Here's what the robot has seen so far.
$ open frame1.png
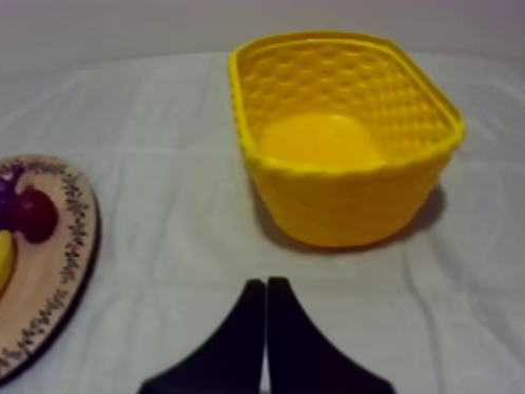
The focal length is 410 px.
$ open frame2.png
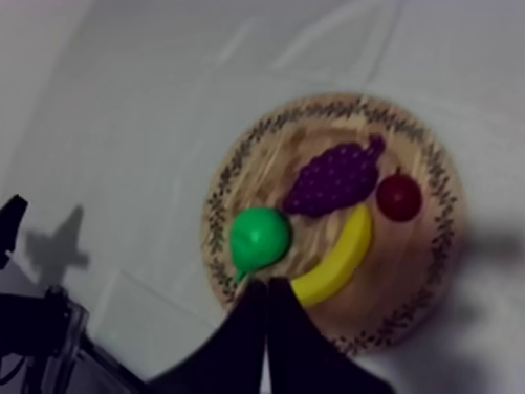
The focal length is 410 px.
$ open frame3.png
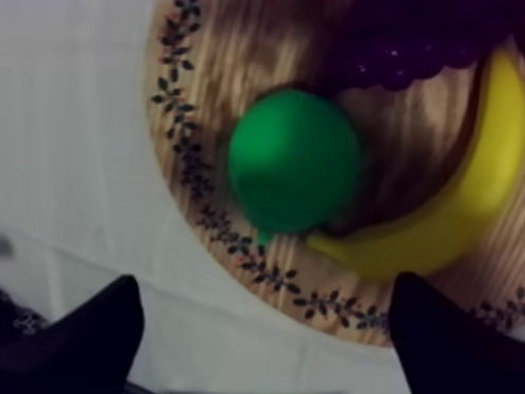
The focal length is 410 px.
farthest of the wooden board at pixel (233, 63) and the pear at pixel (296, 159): wooden board
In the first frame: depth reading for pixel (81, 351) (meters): 0.295
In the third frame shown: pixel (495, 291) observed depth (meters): 0.205
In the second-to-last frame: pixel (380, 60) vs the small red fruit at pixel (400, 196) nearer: small red fruit at pixel (400, 196)
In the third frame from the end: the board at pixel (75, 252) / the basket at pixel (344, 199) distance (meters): 0.248
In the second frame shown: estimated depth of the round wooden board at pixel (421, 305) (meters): 0.374
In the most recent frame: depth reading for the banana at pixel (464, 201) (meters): 0.174
